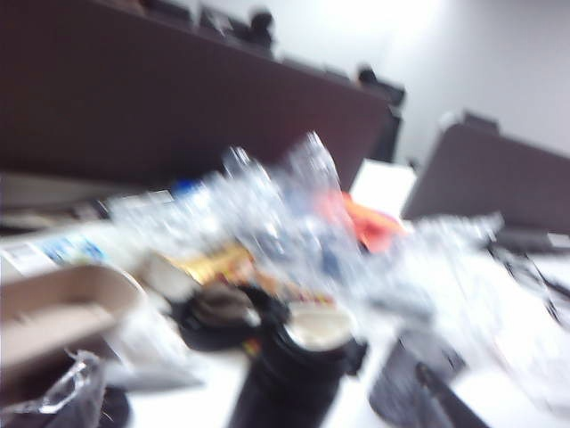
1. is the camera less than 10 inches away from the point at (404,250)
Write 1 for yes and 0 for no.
0
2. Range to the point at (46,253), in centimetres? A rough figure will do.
50
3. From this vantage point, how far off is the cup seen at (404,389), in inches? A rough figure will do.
18
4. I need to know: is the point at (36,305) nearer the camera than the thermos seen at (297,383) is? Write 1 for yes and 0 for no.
0
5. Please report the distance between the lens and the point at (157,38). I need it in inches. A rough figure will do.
25
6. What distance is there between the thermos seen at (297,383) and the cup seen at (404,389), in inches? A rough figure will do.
11
